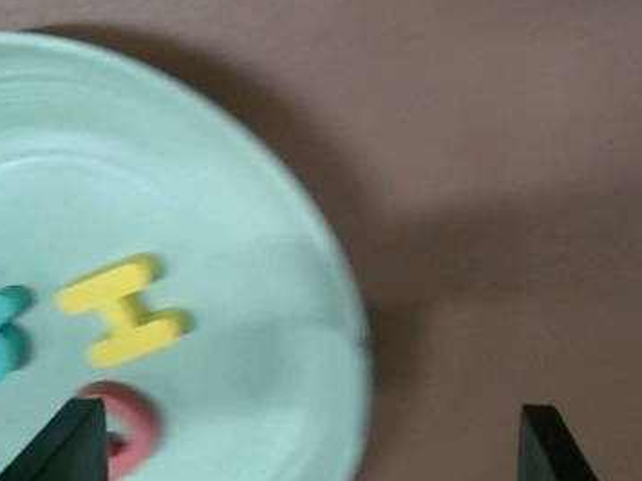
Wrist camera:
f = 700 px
i need the depth for the spot at pixel <154, 404>
Answer in a sentence. -> I'd say 24.7 centimetres.
What is the depth value of the spot at pixel <386, 342>? Tell me briefly. -> Approximately 23.3 centimetres.
In this picture, how far from the camera is the spot at pixel <140, 405>? Tell me briefly. -> Approximately 24.5 centimetres.
Depth difference? the spot at pixel <243, 458> vs. the spot at pixel <275, 194>. Tell me briefly. -> By about 4.2 centimetres.
